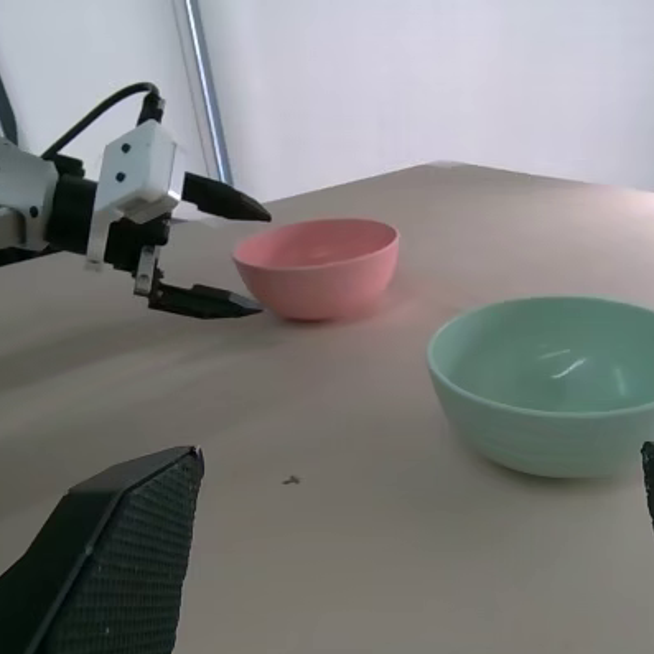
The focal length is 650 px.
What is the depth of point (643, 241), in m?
0.61
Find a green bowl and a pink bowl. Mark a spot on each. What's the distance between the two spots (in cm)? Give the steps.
Green bowl: pixel (557, 386), depth ≈ 36.8 cm
Pink bowl: pixel (315, 270), depth ≈ 44.9 cm
Offset across the image ≈ 16.5 cm
Depth offset = 44.9 − 36.8 = 8.1 cm
Distance = √(offset across the image² + depth offset²) = √(16.5² + 8.1²) = 18.4 cm
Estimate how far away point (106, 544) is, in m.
0.07
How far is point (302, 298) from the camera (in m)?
0.47
